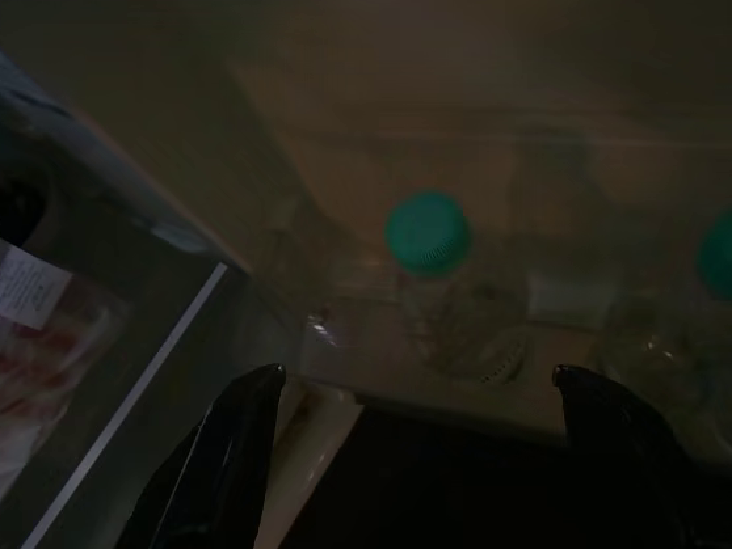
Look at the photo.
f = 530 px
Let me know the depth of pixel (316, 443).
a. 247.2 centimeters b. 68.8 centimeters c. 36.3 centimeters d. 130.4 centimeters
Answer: b
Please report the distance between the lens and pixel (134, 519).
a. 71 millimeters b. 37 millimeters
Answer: a
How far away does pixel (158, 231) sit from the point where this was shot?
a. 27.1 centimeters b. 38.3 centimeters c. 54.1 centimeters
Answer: c
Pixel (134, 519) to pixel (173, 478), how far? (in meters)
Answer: 0.007 meters
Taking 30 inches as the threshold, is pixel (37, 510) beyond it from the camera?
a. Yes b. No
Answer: b
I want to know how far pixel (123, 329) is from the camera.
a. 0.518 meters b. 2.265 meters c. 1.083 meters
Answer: a
